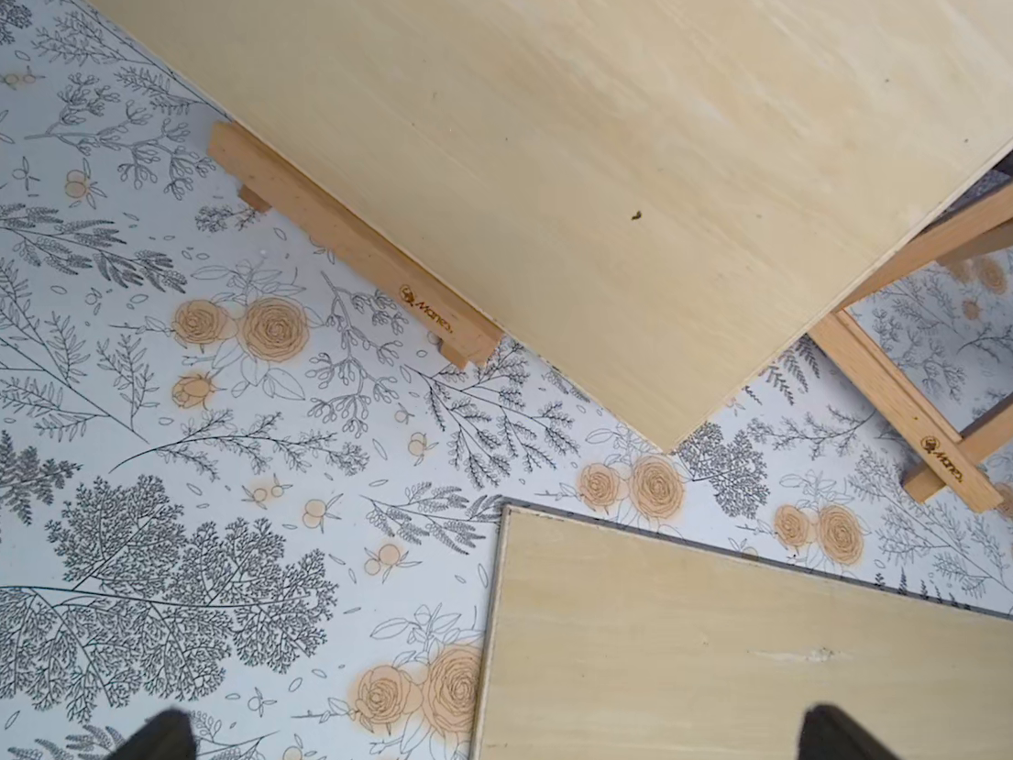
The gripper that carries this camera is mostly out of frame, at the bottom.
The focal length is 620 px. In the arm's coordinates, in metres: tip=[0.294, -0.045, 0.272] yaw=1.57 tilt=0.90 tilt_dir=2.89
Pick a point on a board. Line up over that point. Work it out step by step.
Board: at (661, 659)
Where the gripper would land: (344, 679)
Offset right in the image: about 0.185 m
Offset up in the image: about 0.008 m
Image right, in the arm's axes = (cos(yaw), sin(yaw)) = (cos(1.57), sin(1.57)) = (0.001, 1.000)
Image up, in the arm's axes = (-sin(yaw), cos(yaw)) = (-1.000, 0.001)
Move = offset right * image right + offset up * image up = 0.185 * (0.001, 1.000) + 0.008 * (-1.000, 0.001) = (-0.008, 0.185) m
New position = tip + move = (0.294, -0.045) + (-0.008, 0.185) = (0.286, 0.140) m
Length of the move = sqrt((-0.008)^2 + 0.185^2) = 0.185 m
Lined up to begin with (within 0.02 m)? 0.185 >= 0.02, so no
